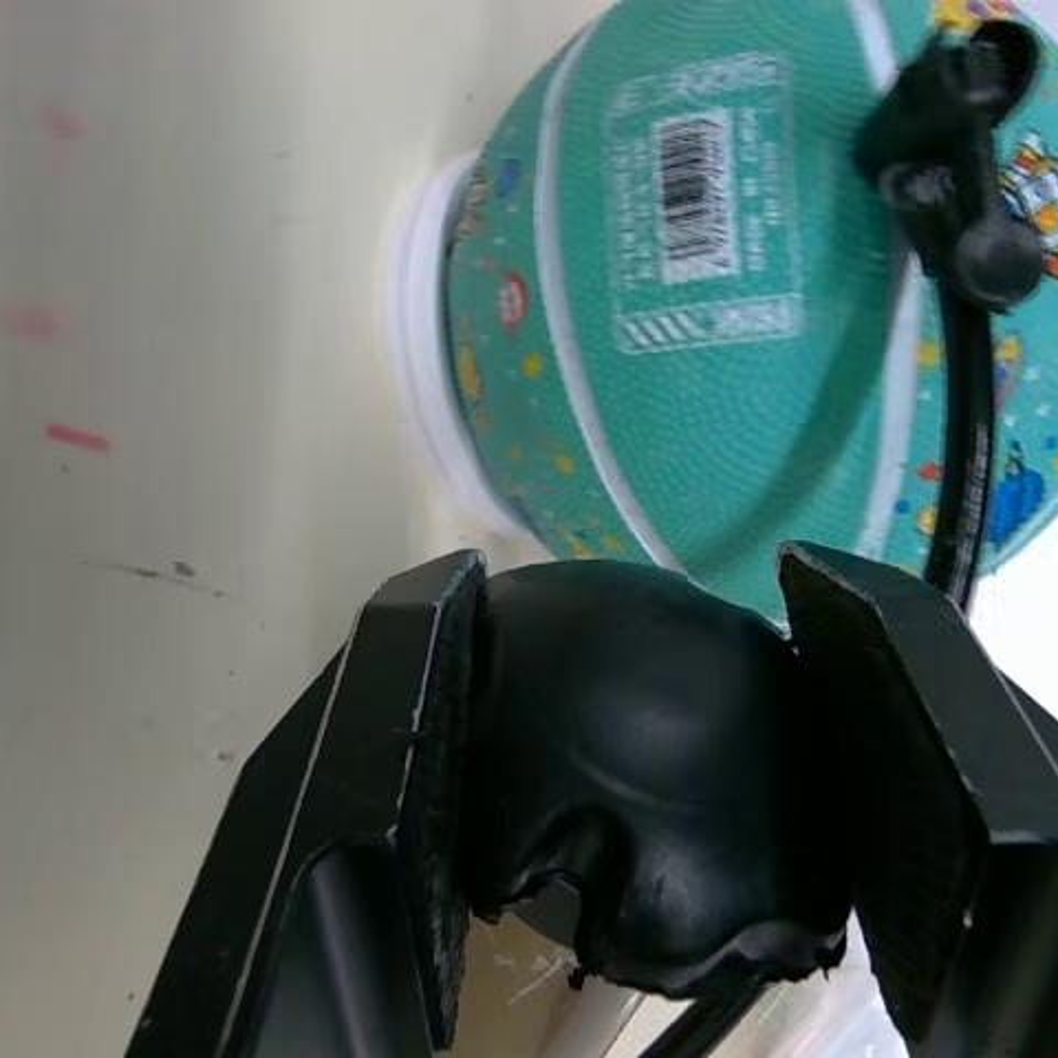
To get the black hose at (970, 435) over to the barcode sticker at (691, 144), would it have to go right or left in the image?
Left
Is the black hose at (970, 435) located up or down from the barcode sticker at (691, 144), as seen in the picture?
Down
Is the barcode sticker at (691, 144) narrow enough for a parallel gripper with a 0.03 metres stroke?
Yes
